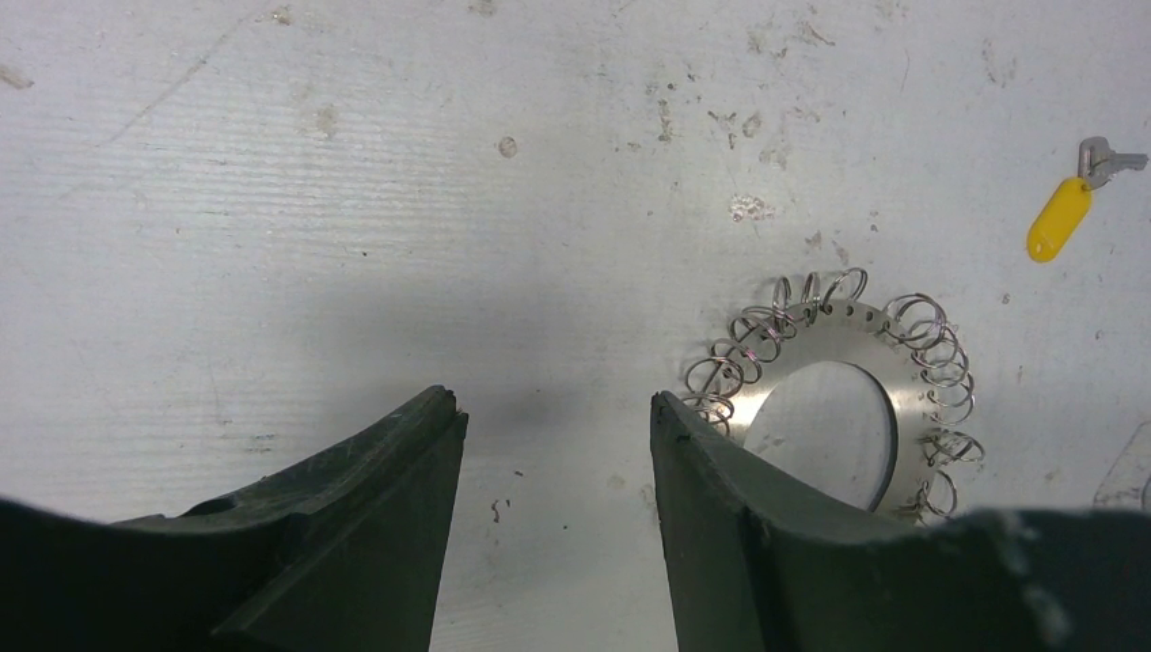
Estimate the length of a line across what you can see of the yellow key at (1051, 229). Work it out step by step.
Real size ~ 5.1 cm
Edge pixels: (1031, 259), (1085, 180)
Size in the image = sqrt((1085 - 1031)**2 + (259 - 180)**2) = 96 px
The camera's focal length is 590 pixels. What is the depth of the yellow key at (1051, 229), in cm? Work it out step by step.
Distance = focal length * real size / size in the image = 590 * 5.1 / 96 = 31.3 cm
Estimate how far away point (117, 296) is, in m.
0.171
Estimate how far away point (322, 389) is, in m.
0.192
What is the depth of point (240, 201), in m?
0.178
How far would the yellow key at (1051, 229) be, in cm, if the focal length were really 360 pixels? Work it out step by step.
Distance = focal length * real size / size in the image = 360 * 5.1 / 96 = 19.1 cm
